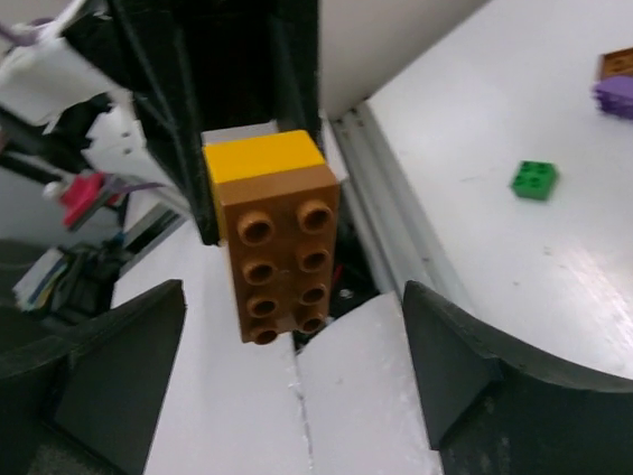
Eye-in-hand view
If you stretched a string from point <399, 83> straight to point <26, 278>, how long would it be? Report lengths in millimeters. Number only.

2476

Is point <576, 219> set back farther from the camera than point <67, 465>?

yep

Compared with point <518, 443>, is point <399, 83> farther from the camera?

yep

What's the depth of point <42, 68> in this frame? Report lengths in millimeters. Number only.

346

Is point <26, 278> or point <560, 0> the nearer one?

point <560, 0>

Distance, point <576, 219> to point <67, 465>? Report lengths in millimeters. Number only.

429

